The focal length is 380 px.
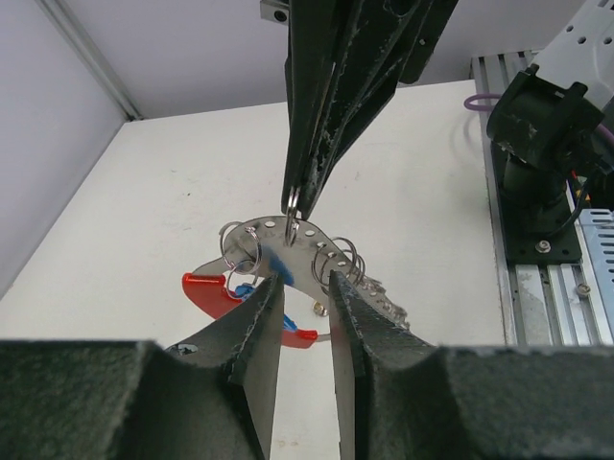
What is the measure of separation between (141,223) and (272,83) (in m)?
0.37

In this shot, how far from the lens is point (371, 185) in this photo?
0.52 metres

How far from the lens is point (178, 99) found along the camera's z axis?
0.82 metres

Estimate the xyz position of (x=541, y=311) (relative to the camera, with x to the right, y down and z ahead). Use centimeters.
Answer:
(23.0, 7.7, 36.5)

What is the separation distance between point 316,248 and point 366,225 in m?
0.33

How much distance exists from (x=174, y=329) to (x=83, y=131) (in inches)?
20.46

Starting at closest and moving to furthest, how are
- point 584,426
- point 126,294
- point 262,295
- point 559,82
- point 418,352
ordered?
point 584,426 → point 418,352 → point 262,295 → point 559,82 → point 126,294

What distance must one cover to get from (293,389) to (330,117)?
12.70 inches

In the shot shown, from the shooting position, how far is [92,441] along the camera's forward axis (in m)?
0.03

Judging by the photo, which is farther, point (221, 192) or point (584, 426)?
point (221, 192)

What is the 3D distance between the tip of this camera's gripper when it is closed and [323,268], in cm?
1.3

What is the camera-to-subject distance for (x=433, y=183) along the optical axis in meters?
0.49

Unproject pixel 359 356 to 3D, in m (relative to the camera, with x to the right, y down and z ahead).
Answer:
(0.010, 0.023, 0.070)

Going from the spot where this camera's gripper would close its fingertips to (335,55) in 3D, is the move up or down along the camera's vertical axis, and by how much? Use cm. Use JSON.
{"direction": "up", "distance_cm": 7.6}

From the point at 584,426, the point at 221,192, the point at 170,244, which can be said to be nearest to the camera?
the point at 584,426

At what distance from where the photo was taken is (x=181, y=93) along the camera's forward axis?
803 mm

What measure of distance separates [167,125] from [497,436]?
825 mm

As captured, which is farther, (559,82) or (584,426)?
(559,82)

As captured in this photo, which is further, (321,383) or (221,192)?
(221,192)

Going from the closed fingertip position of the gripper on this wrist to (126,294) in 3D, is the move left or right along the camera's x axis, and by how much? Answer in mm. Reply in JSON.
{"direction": "left", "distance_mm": 251}

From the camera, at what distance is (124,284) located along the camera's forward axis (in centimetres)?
53.1

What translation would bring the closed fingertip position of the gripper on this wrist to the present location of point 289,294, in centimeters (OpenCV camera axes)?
(-2.2, 5.5, 30.1)

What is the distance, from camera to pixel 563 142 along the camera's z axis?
330 millimetres

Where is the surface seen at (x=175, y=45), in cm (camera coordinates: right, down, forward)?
(-25.4, -36.2, 71.5)

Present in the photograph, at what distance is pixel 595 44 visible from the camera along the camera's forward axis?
0.30 m

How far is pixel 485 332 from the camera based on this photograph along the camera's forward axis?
365 mm

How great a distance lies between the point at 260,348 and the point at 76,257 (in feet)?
2.05
